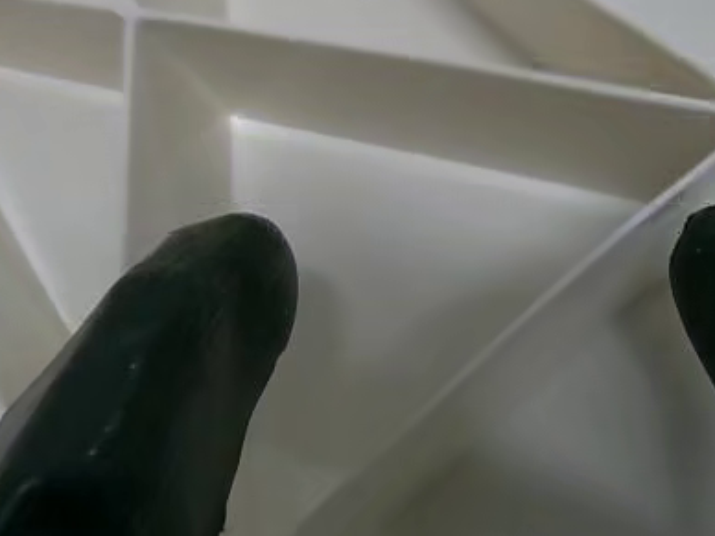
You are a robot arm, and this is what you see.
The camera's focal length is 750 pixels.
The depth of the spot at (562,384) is 4.2 inches.
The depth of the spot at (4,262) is 5.8 inches.
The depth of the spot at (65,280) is 5.7 inches.
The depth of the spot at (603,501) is 4.1 inches.
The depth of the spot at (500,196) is 4.8 inches.
